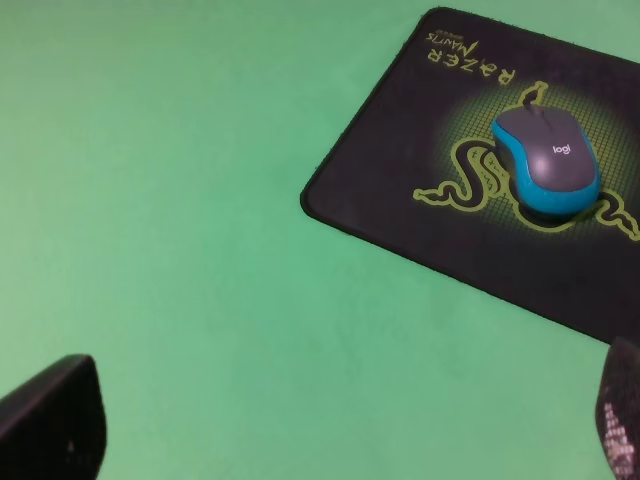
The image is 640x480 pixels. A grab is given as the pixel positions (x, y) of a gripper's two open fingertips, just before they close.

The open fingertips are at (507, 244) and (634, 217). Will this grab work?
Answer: No

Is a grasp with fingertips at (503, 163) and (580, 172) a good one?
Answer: No

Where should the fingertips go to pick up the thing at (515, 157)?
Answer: [[480, 156], [605, 179]]

